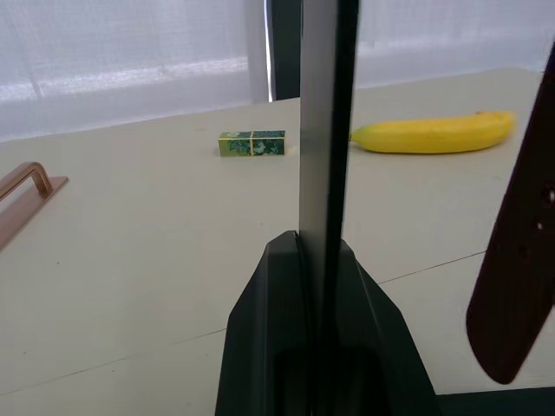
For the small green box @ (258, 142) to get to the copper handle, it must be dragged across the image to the left.
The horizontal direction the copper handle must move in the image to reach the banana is right.
